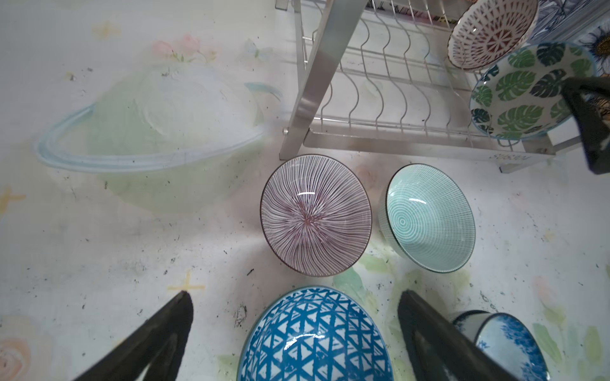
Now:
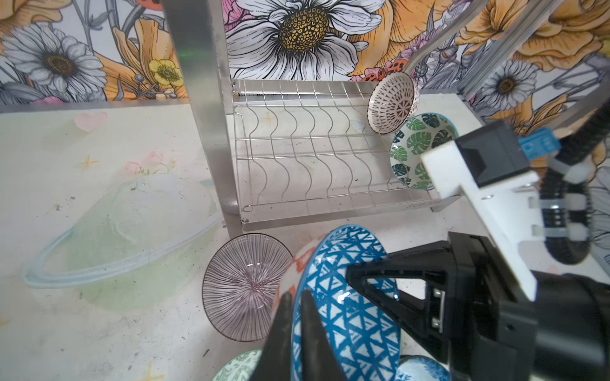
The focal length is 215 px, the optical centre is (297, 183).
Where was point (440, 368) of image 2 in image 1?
[523, 328]
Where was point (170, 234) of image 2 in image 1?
[210, 136]
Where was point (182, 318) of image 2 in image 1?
[224, 232]
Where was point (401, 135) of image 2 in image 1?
[495, 72]
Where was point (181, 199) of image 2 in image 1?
[222, 99]
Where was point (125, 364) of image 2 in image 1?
[161, 268]
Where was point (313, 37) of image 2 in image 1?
out of view
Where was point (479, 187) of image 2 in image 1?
moved
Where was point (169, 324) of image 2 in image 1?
[209, 235]
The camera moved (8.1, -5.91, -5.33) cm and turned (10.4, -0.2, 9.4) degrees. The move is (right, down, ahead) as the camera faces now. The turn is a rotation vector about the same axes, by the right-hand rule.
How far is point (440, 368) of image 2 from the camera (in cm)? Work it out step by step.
In image 1: (523, 328)
Lens distortion: small, but non-square pixels can throw off triangulation
Estimated depth: about 23.1 cm
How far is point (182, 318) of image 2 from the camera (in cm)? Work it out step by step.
In image 1: (224, 232)
Lens distortion: small, but non-square pixels can throw off triangulation
Estimated depth: about 27.8 cm
